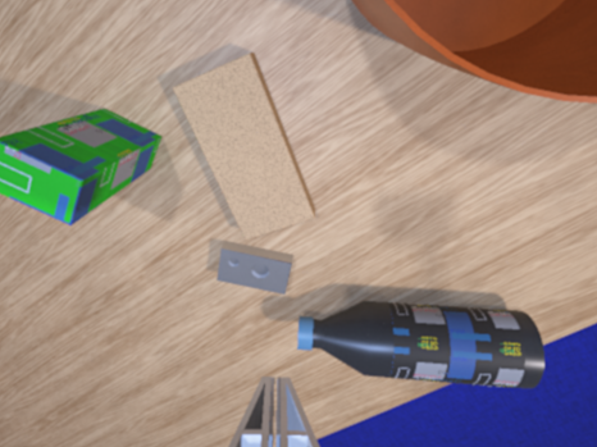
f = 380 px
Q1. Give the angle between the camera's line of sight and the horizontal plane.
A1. 65 degrees

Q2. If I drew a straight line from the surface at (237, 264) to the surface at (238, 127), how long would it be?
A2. 13 centimetres

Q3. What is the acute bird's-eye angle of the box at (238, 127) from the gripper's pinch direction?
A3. 67 degrees

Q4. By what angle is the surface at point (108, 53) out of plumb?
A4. 90 degrees

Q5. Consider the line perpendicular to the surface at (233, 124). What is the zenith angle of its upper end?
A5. 0 degrees

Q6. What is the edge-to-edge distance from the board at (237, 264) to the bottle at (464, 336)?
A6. 2 centimetres

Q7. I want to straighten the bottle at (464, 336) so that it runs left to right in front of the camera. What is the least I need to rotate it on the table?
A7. 2 degrees

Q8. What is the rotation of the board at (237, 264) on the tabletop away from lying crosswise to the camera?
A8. 11 degrees

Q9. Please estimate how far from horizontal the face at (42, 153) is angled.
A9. 89 degrees

